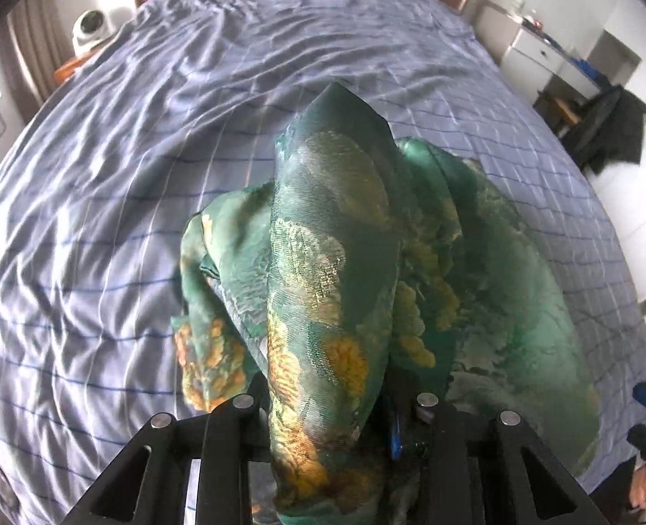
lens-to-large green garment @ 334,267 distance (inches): 2.8
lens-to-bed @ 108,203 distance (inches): 9.2
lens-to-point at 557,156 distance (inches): 18.1
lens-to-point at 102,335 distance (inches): 7.9
